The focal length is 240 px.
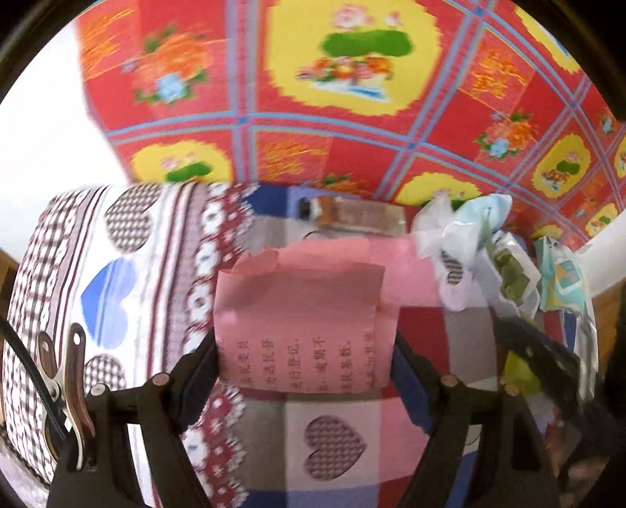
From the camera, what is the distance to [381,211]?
0.751 ft

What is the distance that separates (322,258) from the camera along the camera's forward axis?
0.093m

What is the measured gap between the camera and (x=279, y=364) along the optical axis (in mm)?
93

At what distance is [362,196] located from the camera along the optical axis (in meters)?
0.249

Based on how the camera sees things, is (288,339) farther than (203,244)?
No

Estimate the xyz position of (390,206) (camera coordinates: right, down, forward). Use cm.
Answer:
(9.1, -6.4, 23.4)

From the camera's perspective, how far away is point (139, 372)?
144mm

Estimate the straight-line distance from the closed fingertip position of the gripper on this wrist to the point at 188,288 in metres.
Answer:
0.106

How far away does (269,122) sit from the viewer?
166 mm

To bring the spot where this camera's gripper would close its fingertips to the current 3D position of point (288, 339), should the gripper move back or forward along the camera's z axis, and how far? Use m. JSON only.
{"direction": "back", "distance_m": 0.038}

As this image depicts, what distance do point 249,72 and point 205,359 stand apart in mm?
174

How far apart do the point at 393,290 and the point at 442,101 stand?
16.8 cm

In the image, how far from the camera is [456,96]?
0.397 feet

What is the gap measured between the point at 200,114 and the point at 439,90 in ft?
0.614

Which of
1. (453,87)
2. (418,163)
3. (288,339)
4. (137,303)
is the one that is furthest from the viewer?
(418,163)

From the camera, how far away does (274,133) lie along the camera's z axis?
0.177 meters

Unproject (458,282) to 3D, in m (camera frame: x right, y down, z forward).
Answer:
(0.163, 0.016, 0.213)

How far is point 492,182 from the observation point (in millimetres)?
198

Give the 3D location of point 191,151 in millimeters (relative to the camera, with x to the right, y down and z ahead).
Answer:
(-104, -108, 187)

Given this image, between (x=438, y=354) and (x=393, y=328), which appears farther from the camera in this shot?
(x=438, y=354)

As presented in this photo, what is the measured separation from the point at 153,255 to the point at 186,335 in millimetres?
80

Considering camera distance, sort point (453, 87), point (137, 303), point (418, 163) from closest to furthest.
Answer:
point (453, 87) < point (137, 303) < point (418, 163)

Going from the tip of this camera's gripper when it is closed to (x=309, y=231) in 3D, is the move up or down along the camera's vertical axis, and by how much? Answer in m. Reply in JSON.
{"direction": "up", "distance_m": 0.067}

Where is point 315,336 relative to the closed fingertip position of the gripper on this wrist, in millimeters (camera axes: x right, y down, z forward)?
(5, -8, -39)

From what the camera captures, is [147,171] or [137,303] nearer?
[137,303]

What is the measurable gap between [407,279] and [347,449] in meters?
0.157

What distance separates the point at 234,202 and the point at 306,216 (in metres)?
0.069
